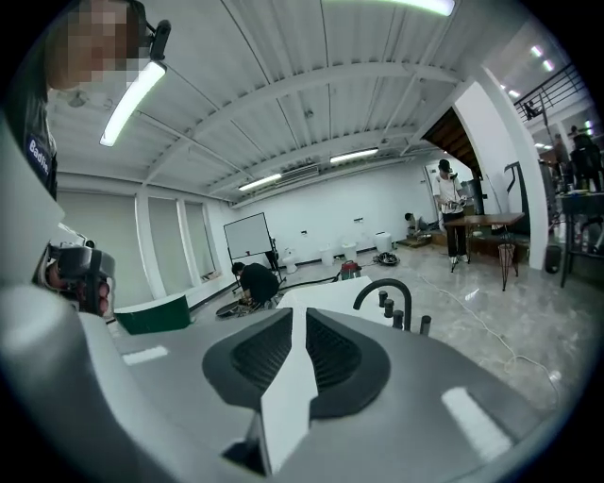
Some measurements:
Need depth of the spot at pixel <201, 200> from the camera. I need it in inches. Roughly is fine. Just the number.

142

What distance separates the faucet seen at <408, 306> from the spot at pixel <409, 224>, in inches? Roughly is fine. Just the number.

197

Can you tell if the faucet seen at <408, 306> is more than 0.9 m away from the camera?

nope

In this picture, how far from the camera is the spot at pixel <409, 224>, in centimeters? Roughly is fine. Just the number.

409

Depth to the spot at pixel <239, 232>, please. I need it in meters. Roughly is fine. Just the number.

3.46

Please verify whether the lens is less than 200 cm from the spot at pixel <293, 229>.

nope

